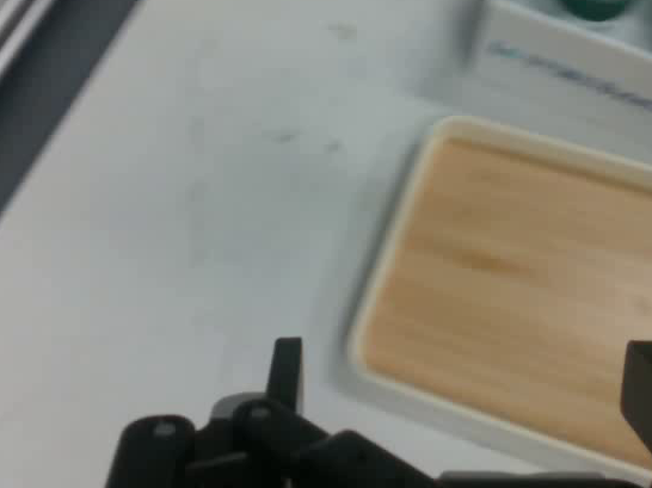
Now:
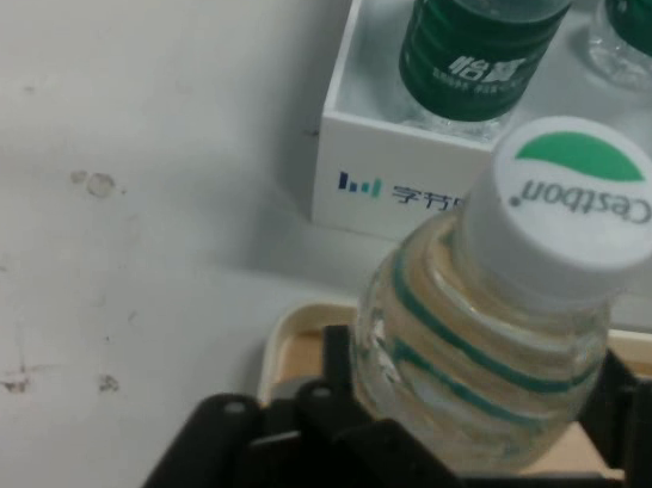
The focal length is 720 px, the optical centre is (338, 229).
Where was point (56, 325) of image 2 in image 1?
[296, 102]
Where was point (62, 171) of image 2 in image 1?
[307, 13]
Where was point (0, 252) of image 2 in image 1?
[268, 57]
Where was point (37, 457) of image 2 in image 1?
[281, 168]
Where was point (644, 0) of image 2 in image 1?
out of view
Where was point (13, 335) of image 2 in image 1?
[273, 104]
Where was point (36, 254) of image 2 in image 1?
[288, 61]
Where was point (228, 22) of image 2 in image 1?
out of view
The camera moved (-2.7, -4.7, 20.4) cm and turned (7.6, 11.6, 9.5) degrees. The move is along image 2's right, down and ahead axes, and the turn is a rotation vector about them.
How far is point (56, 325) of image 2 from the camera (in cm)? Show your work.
In image 1: (296, 102)
Lens distortion: small
With the camera's turn undone = (296, 102) rotated by (-7.6, -11.6, -9.5) degrees = (135, 217)
Shift in y = 217 − 325 = -108 px
Pixels from centre = 217 − 229 = -12 px
Depth = (focal length × move down − pixels from centre × move ahead) / shift = (720 × (-4.7) − (-12) × 20.4) / (-108) = (-3384 − (-244.8)) / (-108) = -3139.2 / (-108) = 29.1 cm
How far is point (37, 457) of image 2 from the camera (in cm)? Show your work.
In image 1: (281, 168)
Lens distortion: small
With the camera's turn undone = (281, 168) rotated by (-7.6, -11.6, -9.5) degrees = (129, 286)
Shift in y = 286 − 457 = -171 px
Pixels from centre = 286 − 229 = 57 px
Depth = (focal length × move down − pixels from centre × move ahead) / shift = (720 × (-4.7) − 57 × 20.4) / (-171) = (-3384 − 1162.8) / (-171) = -4546.8 / (-171) = 26.6 cm
